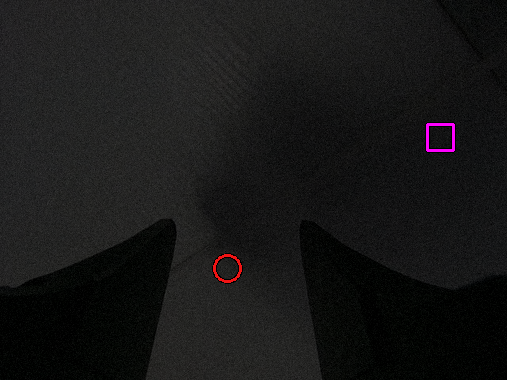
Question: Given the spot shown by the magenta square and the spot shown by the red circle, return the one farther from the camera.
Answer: The spot shown by the red circle.

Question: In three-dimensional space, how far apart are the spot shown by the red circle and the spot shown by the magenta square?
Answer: About 12.9cm.

